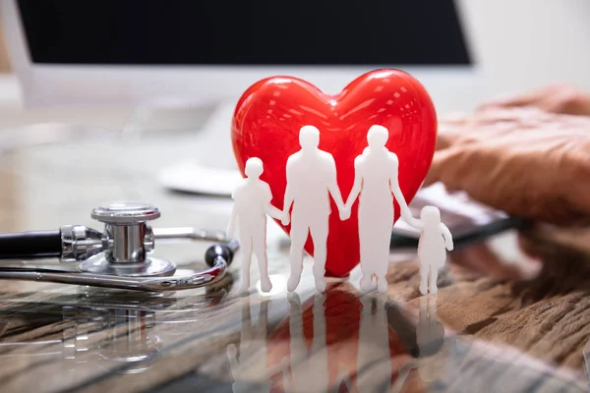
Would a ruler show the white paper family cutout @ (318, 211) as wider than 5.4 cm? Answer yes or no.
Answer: Yes.
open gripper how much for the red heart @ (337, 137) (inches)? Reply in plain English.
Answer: The width across the red heart @ (337, 137) works out to 3.9 in.
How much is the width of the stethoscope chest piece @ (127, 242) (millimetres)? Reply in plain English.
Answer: The stethoscope chest piece @ (127, 242) is approximately 38 mm in width.
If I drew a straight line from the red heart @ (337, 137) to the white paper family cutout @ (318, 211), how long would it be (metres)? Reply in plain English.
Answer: Straight-line distance, the red heart @ (337, 137) to the white paper family cutout @ (318, 211): 0.046 m.
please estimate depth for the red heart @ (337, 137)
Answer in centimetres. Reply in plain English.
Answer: In camera coordinates, the red heart @ (337, 137) has a depth of 51.5 cm.
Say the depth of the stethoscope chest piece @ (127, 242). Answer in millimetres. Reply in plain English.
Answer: From the lens, the stethoscope chest piece @ (127, 242) is about 499 mm away.
